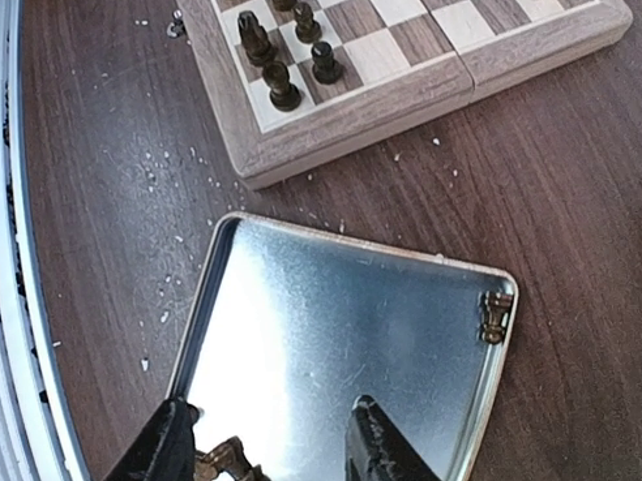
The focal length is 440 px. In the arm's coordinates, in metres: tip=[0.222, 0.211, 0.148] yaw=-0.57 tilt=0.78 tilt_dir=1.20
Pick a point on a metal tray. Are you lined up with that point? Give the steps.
Metal tray: at (311, 320)
Spot straight below the gripper: (320, 370)
Offset right in the image ≈ -0.003 m
Offset up in the image ≈ 0.028 m
Image right, in the arm's axes = (cos(yaw), sin(yaw)) = (cos(-0.57), sin(-0.57)) = (0.842, -0.540)
Image up, in the arm's axes = (-sin(yaw), cos(yaw)) = (0.540, 0.842)
Move = offset right × image right + offset up × image up = -0.003 × (0.842, -0.540) + 0.028 × (0.540, 0.842) = (0.013, 0.025) m
New position = tip + move = (0.222, 0.211) + (0.013, 0.025) = (0.235, 0.236) m
Distance to move = √(0.013² + 0.025²) = 0.028 m
Lined up (within 0.02 m)? 0.028 ≥ 0.02, so no
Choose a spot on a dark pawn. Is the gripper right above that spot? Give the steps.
Dark pawn: at (285, 95)
Spot straight below the gripper: (320, 370)
Offset right in the image ≈ -0.007 m
Offset up in the image ≈ 0.141 m
Image right, in the arm's axes = (cos(yaw), sin(yaw)) = (cos(-0.57), sin(-0.57)) = (0.842, -0.540)
Image up, in the arm's axes = (-sin(yaw), cos(yaw)) = (0.540, 0.842)
Move = offset right × image right + offset up × image up = -0.007 × (0.842, -0.540) + 0.141 × (0.540, 0.842) = (0.070, 0.123) m
New position = tip + move = (0.222, 0.211) + (0.070, 0.123) = (0.292, 0.334) m
Distance to move = √(0.070² + 0.123²) = 0.142 m
Lined up (within 0.02 m)? 0.142 ≥ 0.02, so no
